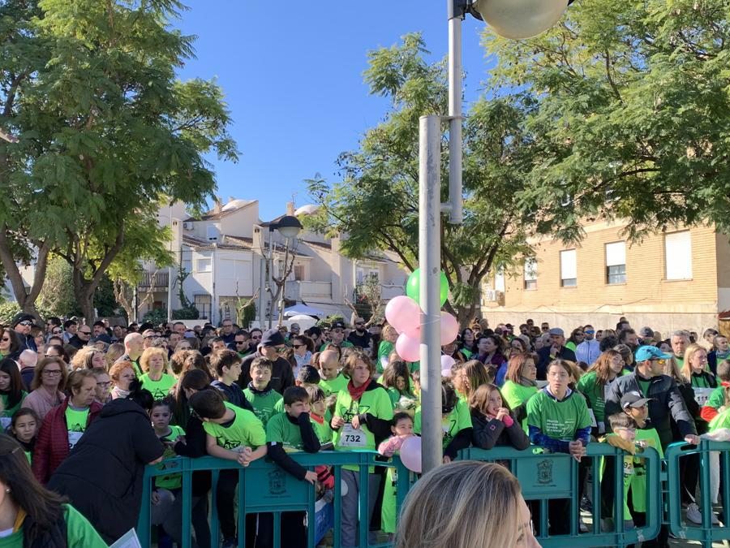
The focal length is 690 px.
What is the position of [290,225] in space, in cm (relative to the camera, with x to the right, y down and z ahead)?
(-148, -97, 1370)

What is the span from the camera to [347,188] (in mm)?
17901

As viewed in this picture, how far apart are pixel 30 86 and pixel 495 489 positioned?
50.9 ft

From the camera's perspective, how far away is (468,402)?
5777 millimetres

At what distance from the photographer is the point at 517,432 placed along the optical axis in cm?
529

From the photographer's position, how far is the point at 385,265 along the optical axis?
5940 cm

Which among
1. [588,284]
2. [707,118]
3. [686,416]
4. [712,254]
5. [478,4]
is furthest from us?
[588,284]

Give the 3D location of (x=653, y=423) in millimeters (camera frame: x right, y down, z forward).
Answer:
(2648, 1372, 6432)

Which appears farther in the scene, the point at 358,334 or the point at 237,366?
the point at 358,334

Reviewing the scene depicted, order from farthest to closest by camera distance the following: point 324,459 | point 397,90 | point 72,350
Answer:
point 397,90 → point 72,350 → point 324,459

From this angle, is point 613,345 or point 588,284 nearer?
point 613,345

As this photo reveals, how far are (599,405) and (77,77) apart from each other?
12.3 metres

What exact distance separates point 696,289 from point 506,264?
7.97 meters

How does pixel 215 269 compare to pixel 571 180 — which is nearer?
pixel 571 180

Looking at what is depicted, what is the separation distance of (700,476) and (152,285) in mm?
35203

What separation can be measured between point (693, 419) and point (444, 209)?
14.1ft

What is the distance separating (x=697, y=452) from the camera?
18.6 ft

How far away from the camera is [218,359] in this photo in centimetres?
672

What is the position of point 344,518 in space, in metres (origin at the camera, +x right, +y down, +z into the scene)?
(-0.16, 1.85, 5.22)

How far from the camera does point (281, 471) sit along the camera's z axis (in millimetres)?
4952

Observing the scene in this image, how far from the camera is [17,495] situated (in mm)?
2699

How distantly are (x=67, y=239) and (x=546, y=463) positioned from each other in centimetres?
1231

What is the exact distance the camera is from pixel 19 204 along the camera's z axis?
1478cm
